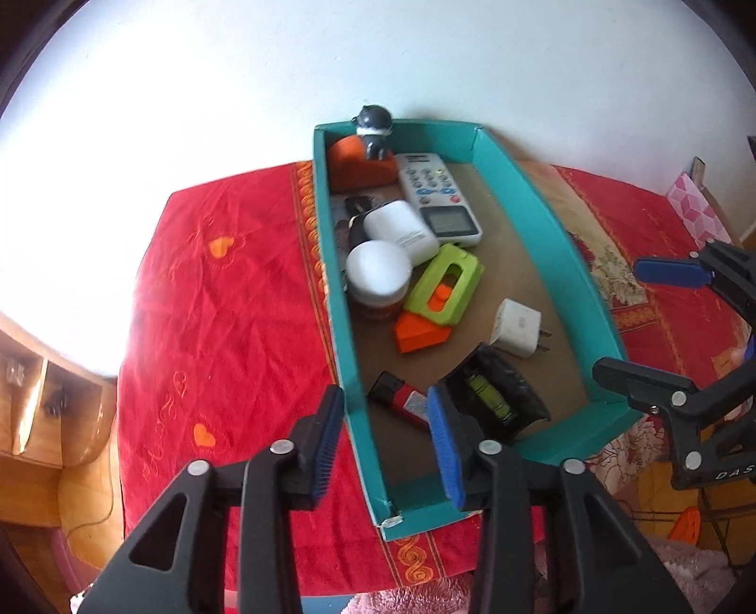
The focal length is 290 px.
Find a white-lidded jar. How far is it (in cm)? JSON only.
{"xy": [378, 274], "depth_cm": 17.0}
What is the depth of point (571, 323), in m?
0.202
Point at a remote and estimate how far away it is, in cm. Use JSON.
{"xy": [437, 201], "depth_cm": 24.4}
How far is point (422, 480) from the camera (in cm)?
15.9
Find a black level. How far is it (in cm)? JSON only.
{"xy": [494, 397], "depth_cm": 17.6}
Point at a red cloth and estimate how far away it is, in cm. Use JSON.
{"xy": [227, 302], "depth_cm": 20.6}
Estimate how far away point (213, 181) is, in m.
0.272
